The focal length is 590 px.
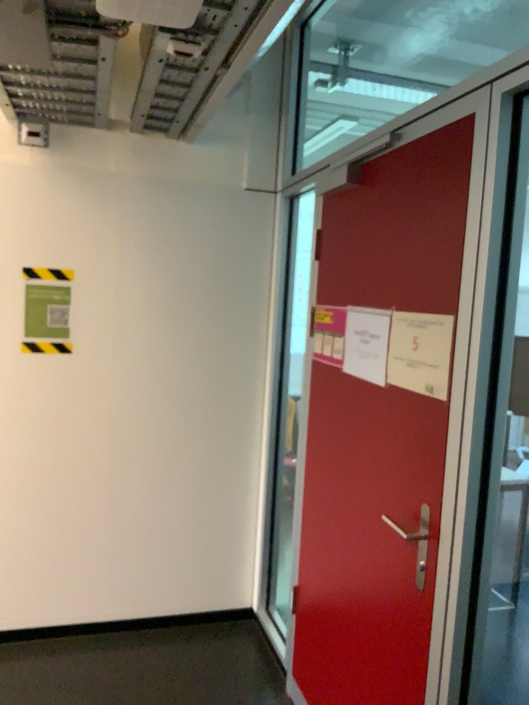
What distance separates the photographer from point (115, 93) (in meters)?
2.35

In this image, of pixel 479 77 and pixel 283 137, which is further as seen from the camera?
pixel 283 137

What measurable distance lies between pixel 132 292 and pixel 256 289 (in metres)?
0.59

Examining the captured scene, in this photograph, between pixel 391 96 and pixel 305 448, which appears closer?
pixel 305 448

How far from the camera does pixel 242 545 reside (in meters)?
2.98

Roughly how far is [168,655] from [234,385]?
1254 millimetres

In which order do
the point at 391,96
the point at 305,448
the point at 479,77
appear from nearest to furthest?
the point at 479,77 < the point at 305,448 < the point at 391,96

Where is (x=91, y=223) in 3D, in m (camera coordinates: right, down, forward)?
(-0.76, -0.54, 2.63)

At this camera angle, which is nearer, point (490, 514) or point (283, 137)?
point (490, 514)

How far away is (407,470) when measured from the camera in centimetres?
162

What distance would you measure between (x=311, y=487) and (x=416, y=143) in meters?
1.31

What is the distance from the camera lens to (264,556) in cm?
292

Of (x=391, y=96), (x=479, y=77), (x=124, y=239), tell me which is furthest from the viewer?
(x=391, y=96)

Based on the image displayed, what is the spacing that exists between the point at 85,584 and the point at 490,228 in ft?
7.89

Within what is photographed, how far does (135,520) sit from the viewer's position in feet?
9.21

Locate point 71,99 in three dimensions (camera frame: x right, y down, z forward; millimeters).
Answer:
(-680, -871, 2105)

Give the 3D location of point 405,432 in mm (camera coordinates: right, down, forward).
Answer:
(390, 242, 1637)

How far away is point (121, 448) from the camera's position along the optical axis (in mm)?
2758

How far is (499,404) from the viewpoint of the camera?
4.46 feet

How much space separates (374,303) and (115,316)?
1.33m

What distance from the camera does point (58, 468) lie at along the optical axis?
2.68 meters

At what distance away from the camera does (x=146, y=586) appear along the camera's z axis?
286 centimetres

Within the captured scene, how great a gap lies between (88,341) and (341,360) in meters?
1.22
